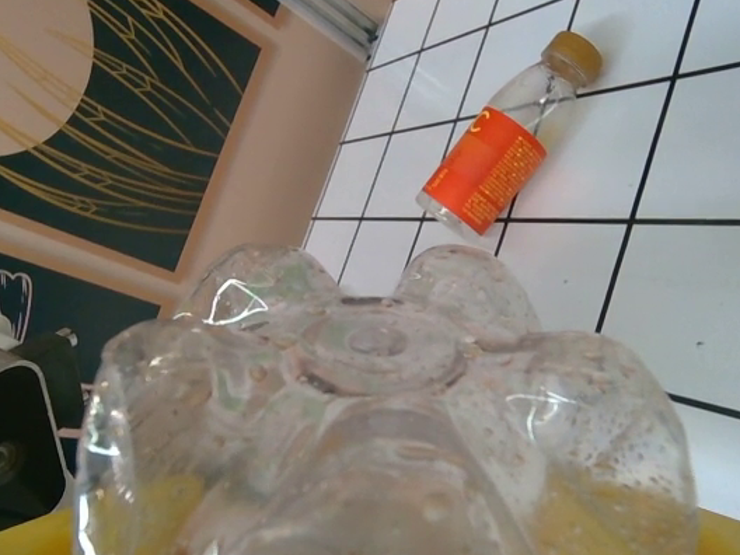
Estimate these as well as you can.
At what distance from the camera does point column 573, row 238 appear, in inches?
It's 14.8 in away.
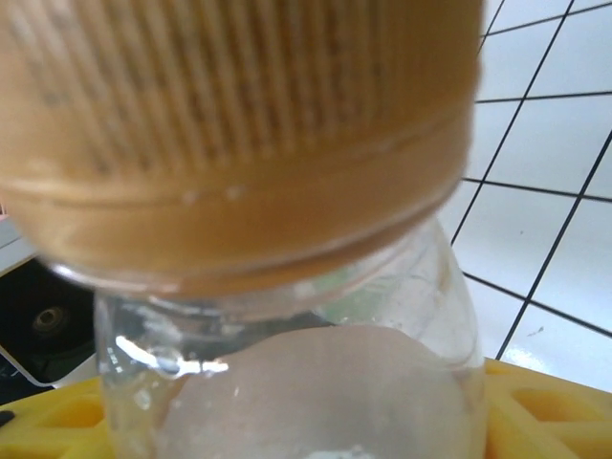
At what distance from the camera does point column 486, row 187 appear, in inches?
It's 15.8 in away.
